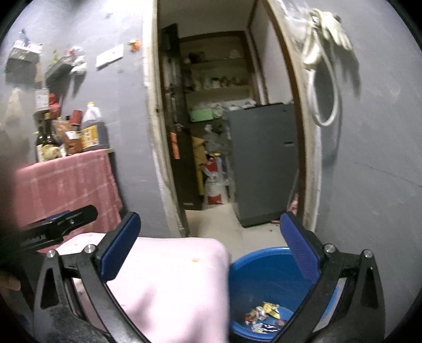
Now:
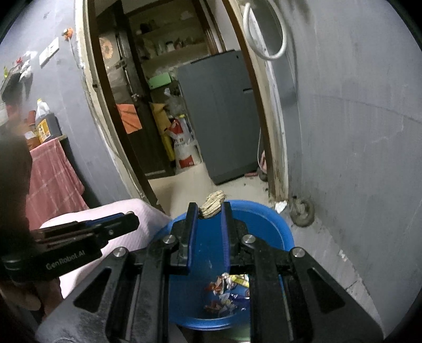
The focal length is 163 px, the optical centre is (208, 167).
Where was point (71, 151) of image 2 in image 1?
[116, 167]
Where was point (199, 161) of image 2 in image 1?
[227, 201]
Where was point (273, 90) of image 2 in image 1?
[318, 151]
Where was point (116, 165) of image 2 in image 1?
[163, 193]
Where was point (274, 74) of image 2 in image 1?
[321, 137]
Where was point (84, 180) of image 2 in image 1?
[123, 198]
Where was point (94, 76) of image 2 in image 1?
[158, 100]
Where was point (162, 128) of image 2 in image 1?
[198, 163]
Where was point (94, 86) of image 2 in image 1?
[157, 110]
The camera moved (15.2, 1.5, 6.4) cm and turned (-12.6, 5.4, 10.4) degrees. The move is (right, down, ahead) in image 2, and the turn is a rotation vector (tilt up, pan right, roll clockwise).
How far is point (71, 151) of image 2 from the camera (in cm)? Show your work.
Match in image 1: (116, 167)
Lens distortion: too large to triangulate
Depth by eye ~ 58.7 cm
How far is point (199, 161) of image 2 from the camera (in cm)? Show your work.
Match in image 1: (227, 201)
Lens distortion: small
Corrected for the turn = (227, 201) rotated by (12.6, -5.4, -10.4) degrees = (214, 162)
Shift in x = 214 - 199 = 15 px
Pixels from centre = 214 - 208 = 6 px
Depth = (focal length * move right - pixels from centre * move ahead) / shift = (163 * 15.2 - 6 * 6.4) / 15 = (2477.6 - 38.4) / 15 = 2439.2 / 15 = 162.6 cm
